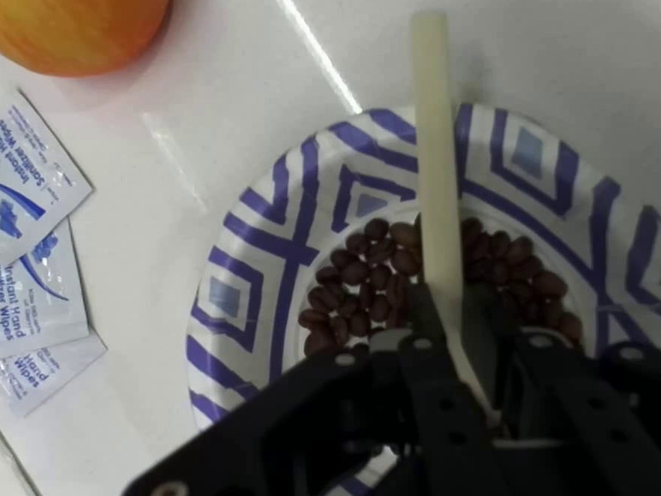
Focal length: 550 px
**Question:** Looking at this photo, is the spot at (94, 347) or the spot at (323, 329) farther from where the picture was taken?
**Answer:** The spot at (94, 347)

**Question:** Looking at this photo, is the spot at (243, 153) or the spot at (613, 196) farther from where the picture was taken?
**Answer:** The spot at (243, 153)

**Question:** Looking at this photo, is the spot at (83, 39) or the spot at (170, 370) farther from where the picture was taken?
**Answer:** The spot at (170, 370)

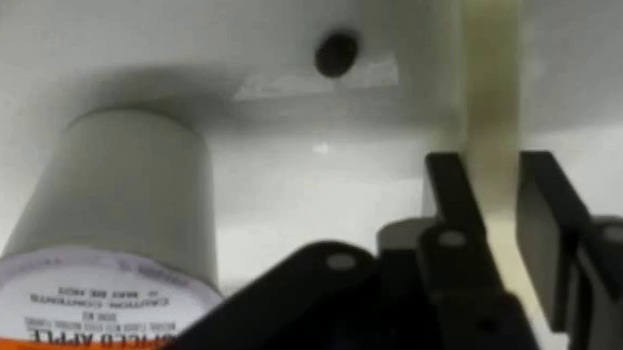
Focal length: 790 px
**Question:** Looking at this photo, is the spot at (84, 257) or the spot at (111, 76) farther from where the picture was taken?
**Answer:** The spot at (111, 76)

